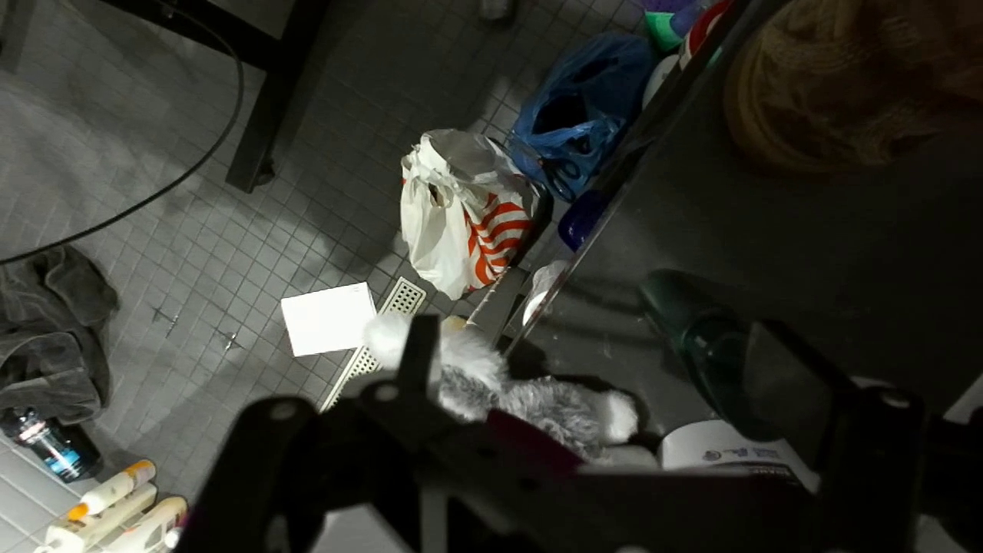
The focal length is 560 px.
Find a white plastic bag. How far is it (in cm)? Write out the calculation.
Location: (462, 213)
Edges: (401, 220), (522, 204)
Span in the image = √((522 − 401)² + (220 − 204)²) = 122 px
Real span ≈ 23.5 cm
Distance = focal length × real span ÷ span in the image = 560 × 23.5 ÷ 122 = 107.9 cm
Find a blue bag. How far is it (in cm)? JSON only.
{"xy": [599, 91], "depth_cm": 96.3}
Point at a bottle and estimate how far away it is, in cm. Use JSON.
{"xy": [138, 473], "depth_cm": 135.2}
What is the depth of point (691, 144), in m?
0.296
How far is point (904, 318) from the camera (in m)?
0.295
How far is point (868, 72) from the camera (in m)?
0.186
